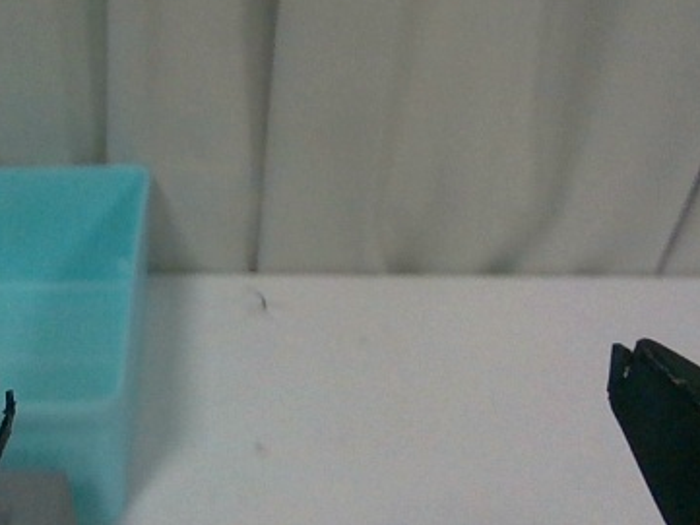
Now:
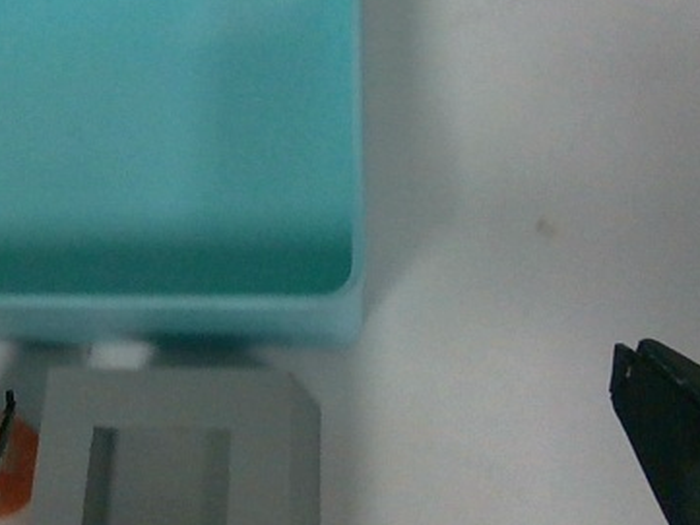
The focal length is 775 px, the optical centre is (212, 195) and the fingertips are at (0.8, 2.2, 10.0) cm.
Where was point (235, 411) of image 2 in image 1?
[18, 490]
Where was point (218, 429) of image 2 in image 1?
[4, 509]
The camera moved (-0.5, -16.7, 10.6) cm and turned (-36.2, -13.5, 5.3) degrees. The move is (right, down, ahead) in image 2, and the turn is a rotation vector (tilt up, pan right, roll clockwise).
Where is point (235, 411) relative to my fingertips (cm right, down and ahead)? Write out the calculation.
In image 1: (18, 490)
Lens distortion: small
With the camera's turn undone = (18, 490) rotated by (36.2, 13.5, -5.3) degrees = (217, -13)
Disparity in y = -13 - 411 = -424 px
Pixels from centre = -13 - 195 = -208 px
Depth = (focal length × move down - pixels from centre × move ahead) / disparity = (775 × (-16.7) - (-208) × 10.6) / (-424) = (-12942.5 - (-2204.8)) / (-424) = -10737.7 / (-424) = 25.3 cm
Right of the camera = (x - centre x) × depth / focal length = (235 - 212) × 25.3 / 775 = 0.8 cm
Down from the camera = (y - centre y) × depth / focal length = (411 - 195) × 25.3 / 775 = 7.1 cm
From the fingertips = (right, down, depth) - fingertips = (0.8, 7.1, 25.3) - (0.8, 2.2, 10.0) = (0.0, 4.9, 15.3) cm
Between the fingers? no
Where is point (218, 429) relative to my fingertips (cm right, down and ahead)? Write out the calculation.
In image 1: (4, 509)
Lens distortion: small
With the camera's turn undone = (4, 509) rotated by (36.2, 13.5, -5.3) degrees = (207, 5)
Disparity in y = 5 - 429 = -424 px
Pixels from centre = 5 - 195 = -190 px
Depth = (focal length × move down - pixels from centre × move ahead) / disparity = (775 × (-16.7) - (-190) × 10.6) / (-424) = (-12942.5 - (-2014)) / (-424) = -10928.5 / (-424) = 25.8 cm
Right of the camera = (x - centre x) × depth / focal length = (218 - 212) × 25.8 / 775 = 0.2 cm
Down from the camera = (y - centre y) × depth / focal length = (429 - 195) × 25.8 / 775 = 7.8 cm
From the fingertips = (right, down, depth) - fingertips = (0.2, 7.8, 25.8) - (0.8, 2.2, 10.0) = (-0.6, 5.6, 15.8) cm
Between the fingers? no
